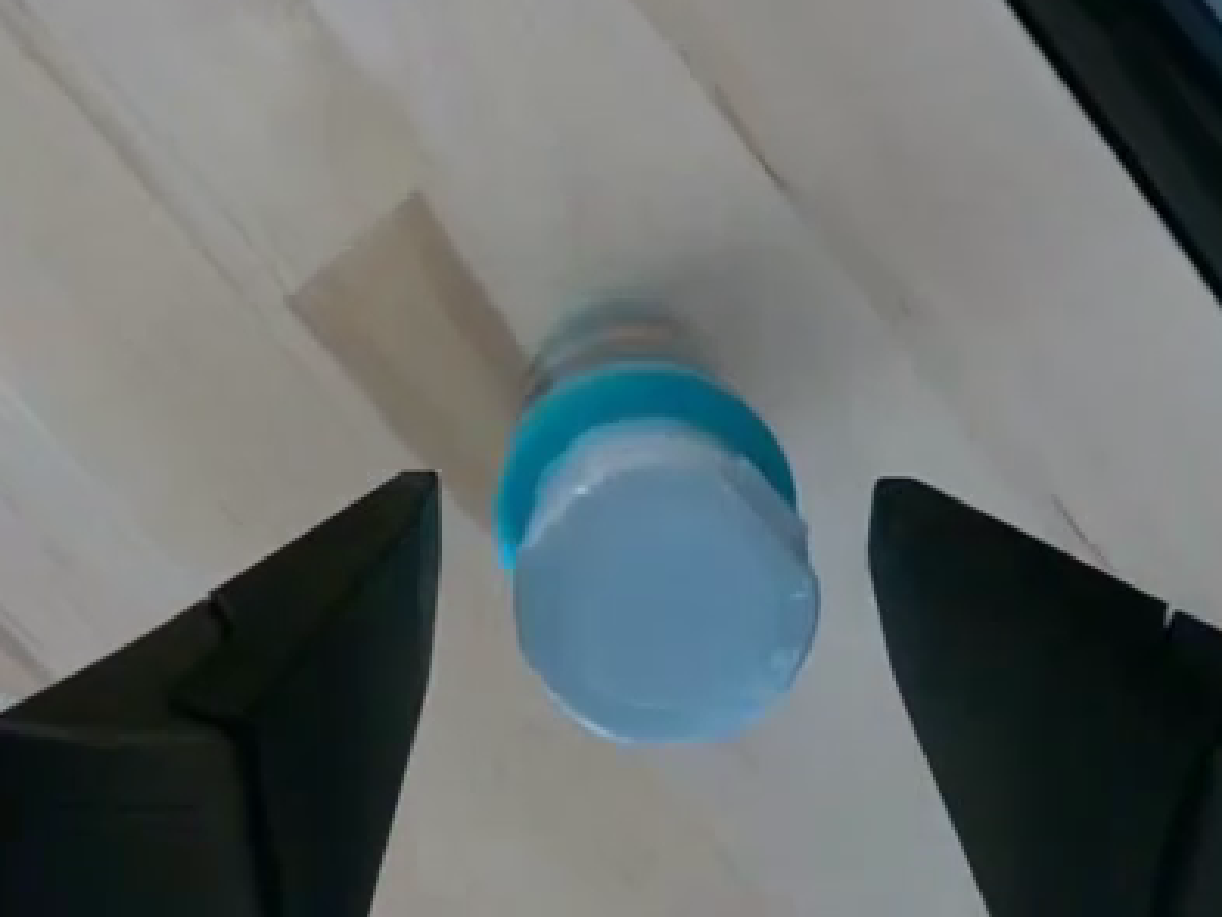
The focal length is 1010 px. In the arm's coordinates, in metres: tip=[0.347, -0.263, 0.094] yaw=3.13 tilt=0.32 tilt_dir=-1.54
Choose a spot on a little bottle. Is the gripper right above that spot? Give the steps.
Little bottle: at (645, 542)
Spot straight below the gripper: (665, 541)
Gap right in the picture ≈ -0.004 m
Gap up in the picture ≈ 0.004 m
Picture right, in the arm's axes = (cos(yaw), sin(yaw)) = (cos(3.13), sin(3.13)) = (-1.000, 0.012)
Picture up, in the arm's axes = (-sin(yaw), cos(yaw)) = (-0.012, -1.000)
Move = gap right * picture right + gap up * picture up = -0.004 * (-1.000, 0.012) + 0.004 * (-0.012, -1.000) = (0.004, -0.004) m
Target = tip + move = (0.347, -0.263) + (0.004, -0.004) = (0.351, -0.267) m
Distance to move = sqrt(0.004^2 + (-0.004)^2) = 0.006 m
Lined up (within 0.02 m)? 0.006 < 0.02, so yes
